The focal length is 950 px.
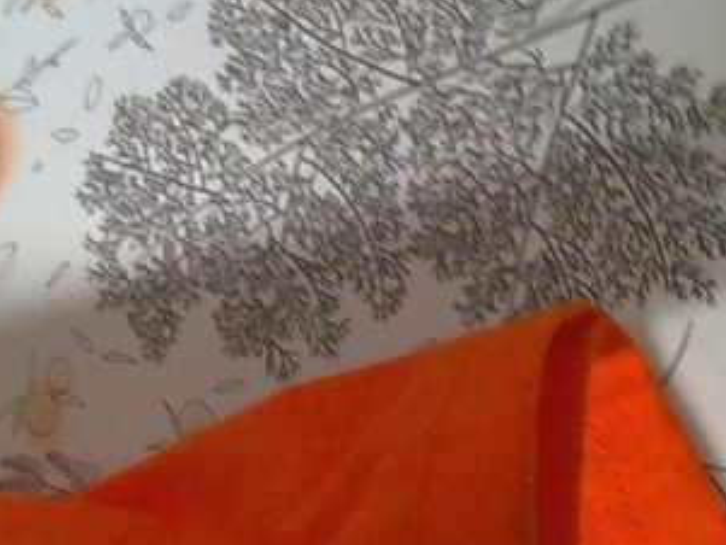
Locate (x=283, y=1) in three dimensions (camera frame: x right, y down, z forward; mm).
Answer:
(-16, -54, 191)

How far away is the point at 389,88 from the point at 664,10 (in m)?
0.052

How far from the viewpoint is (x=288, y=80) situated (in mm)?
190

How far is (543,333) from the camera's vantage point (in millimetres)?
153

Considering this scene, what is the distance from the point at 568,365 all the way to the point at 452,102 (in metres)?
0.053

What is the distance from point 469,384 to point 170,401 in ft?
0.251

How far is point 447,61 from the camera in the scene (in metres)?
0.172

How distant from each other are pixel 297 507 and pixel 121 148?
0.293 ft

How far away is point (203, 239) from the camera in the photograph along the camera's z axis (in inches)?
7.88

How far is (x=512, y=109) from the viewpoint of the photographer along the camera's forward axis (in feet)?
0.545

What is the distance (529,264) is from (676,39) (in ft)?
0.145

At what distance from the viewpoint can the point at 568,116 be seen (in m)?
0.161

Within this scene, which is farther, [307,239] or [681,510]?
[307,239]

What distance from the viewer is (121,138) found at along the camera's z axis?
212mm

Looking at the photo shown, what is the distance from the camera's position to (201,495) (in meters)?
0.193

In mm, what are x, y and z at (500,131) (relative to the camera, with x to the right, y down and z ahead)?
(25, -25, 167)

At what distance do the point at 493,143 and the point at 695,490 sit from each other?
68 mm

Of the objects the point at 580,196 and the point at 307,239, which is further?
the point at 307,239

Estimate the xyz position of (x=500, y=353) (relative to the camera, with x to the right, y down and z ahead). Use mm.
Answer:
(23, 14, 157)

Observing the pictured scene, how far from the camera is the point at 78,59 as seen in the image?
0.219 m
